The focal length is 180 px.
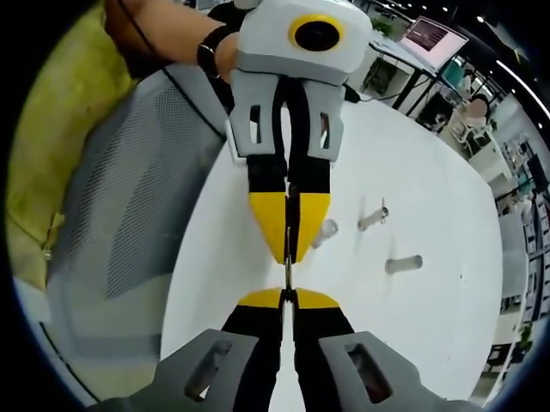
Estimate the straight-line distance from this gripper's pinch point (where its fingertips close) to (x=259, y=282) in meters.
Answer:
0.098

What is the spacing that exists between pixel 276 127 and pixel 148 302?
277 millimetres

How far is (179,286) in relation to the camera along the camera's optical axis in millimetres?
193

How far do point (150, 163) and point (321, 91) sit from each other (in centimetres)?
21.1

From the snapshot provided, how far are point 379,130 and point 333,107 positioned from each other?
34.0 centimetres

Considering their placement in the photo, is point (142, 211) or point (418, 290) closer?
point (142, 211)

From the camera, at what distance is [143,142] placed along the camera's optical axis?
161mm

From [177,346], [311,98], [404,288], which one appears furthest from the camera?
[404,288]

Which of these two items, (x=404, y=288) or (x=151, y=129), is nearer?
(x=151, y=129)

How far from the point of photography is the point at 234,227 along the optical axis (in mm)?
234

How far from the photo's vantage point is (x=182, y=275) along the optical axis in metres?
0.199

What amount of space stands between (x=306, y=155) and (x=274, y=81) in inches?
2.13

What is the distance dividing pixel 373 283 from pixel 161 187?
332 mm

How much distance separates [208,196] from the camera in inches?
9.57

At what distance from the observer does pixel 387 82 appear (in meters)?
1.620

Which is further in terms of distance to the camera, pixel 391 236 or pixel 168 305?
pixel 391 236

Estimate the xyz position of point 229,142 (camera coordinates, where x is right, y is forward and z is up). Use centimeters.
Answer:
(-3.1, 9.8, 3.9)

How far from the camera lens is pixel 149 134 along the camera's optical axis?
165 mm

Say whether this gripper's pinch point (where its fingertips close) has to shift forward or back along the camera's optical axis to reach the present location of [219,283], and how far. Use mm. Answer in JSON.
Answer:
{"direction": "forward", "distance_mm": 79}

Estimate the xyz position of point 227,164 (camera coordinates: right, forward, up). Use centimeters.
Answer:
(-8.7, 26.7, 6.9)

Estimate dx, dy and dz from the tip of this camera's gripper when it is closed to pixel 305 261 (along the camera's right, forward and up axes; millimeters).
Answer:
(24, 106, -7)

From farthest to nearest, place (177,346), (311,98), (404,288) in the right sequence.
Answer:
(404,288), (177,346), (311,98)

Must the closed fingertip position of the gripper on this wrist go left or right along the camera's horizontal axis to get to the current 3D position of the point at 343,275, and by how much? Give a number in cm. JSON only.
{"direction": "right", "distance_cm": 7.8}

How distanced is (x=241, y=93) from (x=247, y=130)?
2.6 cm

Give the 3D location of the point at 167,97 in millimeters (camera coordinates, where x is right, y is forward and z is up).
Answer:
(-153, 169, 147)

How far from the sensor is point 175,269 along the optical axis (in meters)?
0.200

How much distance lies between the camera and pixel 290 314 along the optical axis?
202mm
